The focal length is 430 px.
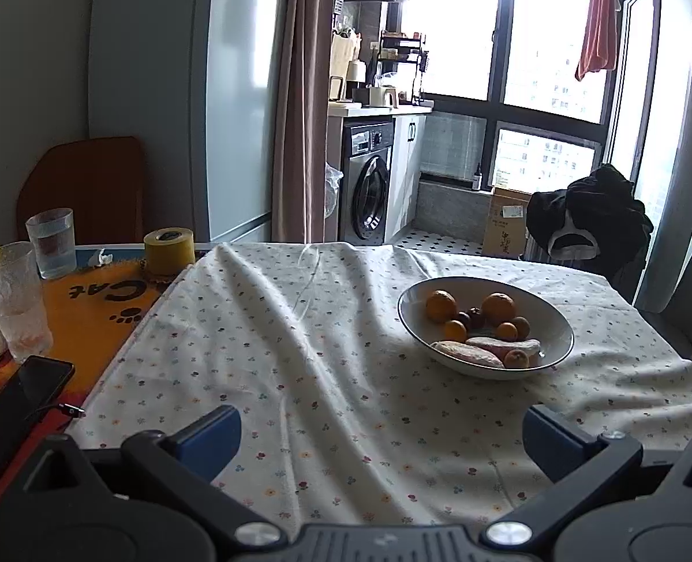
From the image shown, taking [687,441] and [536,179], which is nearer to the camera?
[687,441]

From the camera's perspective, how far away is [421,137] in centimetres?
289.6

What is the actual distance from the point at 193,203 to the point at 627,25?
2.707m

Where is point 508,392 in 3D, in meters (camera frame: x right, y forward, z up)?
(0.166, 0.409, -0.114)

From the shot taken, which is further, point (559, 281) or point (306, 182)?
point (306, 182)

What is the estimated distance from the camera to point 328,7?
4.205ft

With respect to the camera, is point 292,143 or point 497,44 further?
point 497,44

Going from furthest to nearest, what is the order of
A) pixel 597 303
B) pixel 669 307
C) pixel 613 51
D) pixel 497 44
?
pixel 497 44
pixel 613 51
pixel 669 307
pixel 597 303

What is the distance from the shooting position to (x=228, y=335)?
48.0cm

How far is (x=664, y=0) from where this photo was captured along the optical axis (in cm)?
132.1

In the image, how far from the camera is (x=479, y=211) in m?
2.914

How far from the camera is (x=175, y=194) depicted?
1141mm

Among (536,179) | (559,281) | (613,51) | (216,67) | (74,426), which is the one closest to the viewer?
(74,426)

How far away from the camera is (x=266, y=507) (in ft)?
0.916

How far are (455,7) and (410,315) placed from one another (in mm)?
3010

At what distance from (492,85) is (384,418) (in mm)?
2928

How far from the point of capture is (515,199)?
2551 millimetres

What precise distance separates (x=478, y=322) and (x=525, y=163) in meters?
2.757

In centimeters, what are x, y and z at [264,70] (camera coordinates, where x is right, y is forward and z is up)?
(-26.4, 120.8, 65.6)

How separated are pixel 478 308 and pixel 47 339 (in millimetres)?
553

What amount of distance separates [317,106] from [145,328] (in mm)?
1168

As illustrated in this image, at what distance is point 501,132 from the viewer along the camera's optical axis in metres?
2.824

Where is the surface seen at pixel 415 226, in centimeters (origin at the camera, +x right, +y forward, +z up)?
(52.2, 319.5, 41.4)
